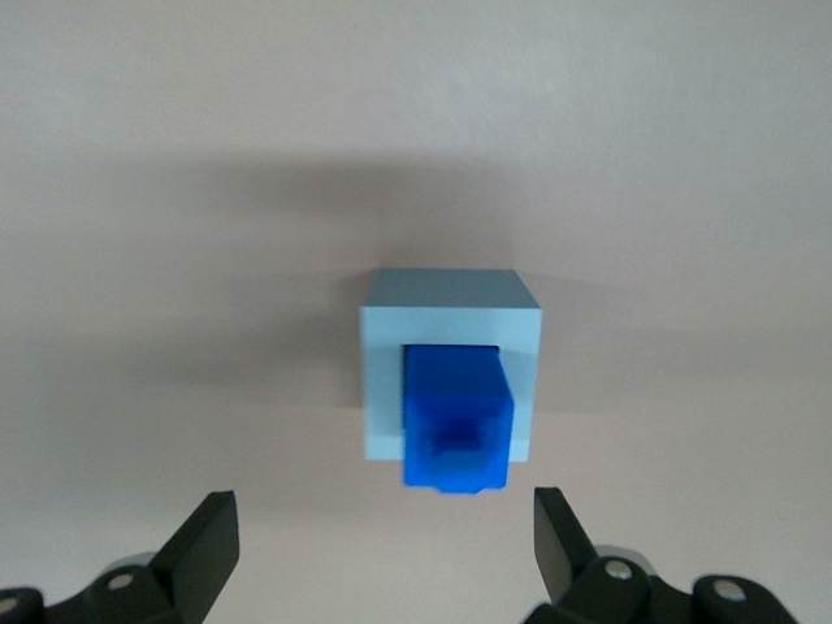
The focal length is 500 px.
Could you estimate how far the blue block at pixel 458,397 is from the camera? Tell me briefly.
Roughly 0.209 meters.
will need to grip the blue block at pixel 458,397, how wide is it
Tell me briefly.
About 0.045 meters.
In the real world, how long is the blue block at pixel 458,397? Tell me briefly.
That's around 0.071 meters.
